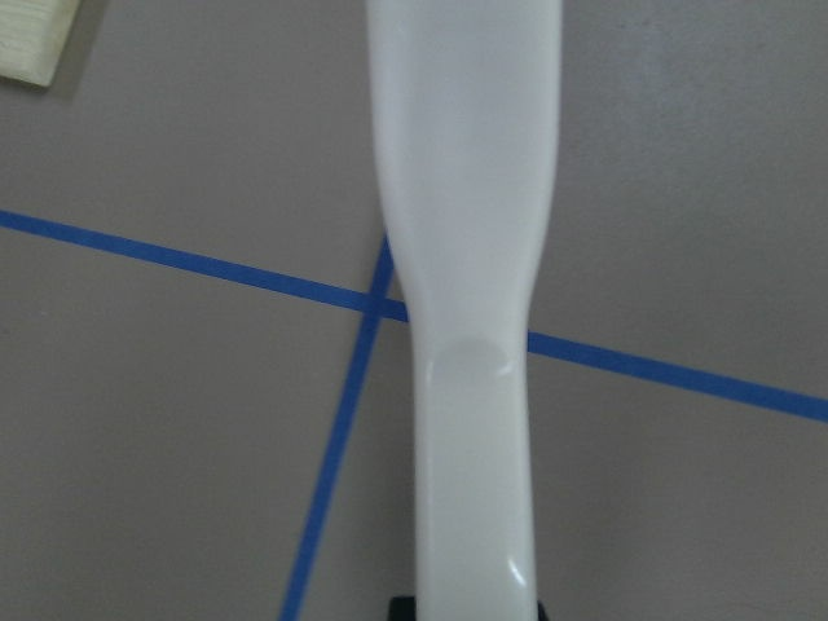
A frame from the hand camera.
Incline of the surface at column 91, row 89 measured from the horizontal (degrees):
0
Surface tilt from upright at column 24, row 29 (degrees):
89
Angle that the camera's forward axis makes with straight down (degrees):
13
